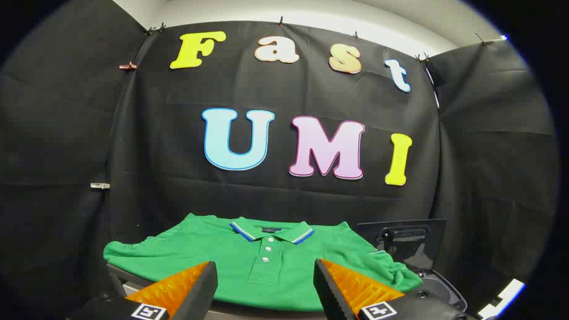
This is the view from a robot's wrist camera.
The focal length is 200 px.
Input: Estimate depth: the spot at pixel (401, 73). (Unit: centimetres)
Output: The depth is 102.9cm.
Input: Estimate depth: the spot at pixel (221, 70). (Unit: centimetres)
Output: It's about 90.1cm away.
Input: In the actual world, the spot at pixel (221, 70) is how far from the spot at pixel (203, 160) in centimetres?
Output: Somewhere around 53.0cm.
Input: The spot at pixel (273, 145) is how far from the camera in centimetres?
Output: The spot at pixel (273, 145) sits about 90.5cm away.
